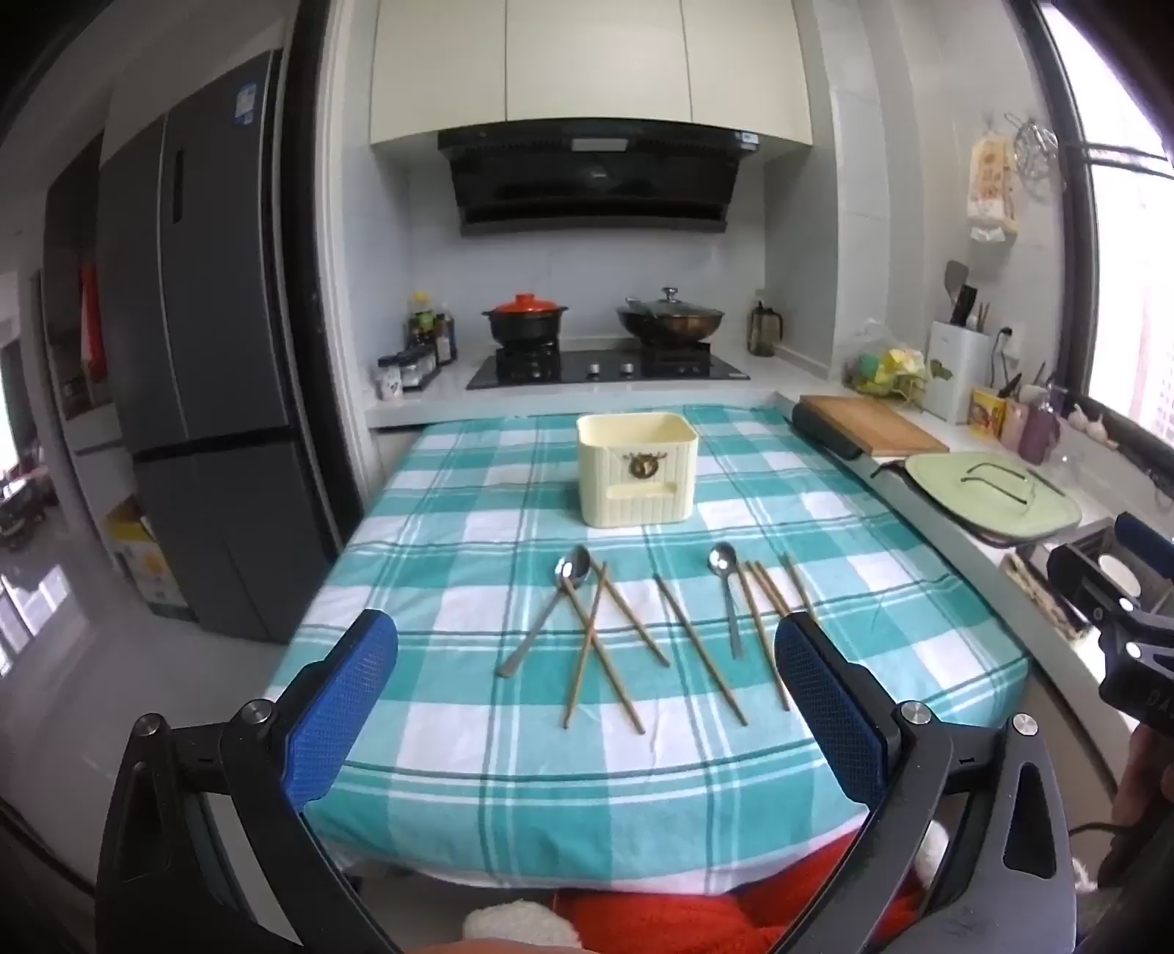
**Question:** To keep a napkin apart from the tall fridge located at (246, 511), which side of the photo, right or left, should it be placed on? Answer in JSON.
**Answer:** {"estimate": "right"}

**Question:** If the tall fridge located at (246, 511) were dragged vertically to the bottom of the photo, would the bottom-right quarter contain it? Answer in JSON.
**Answer:** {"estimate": "no"}

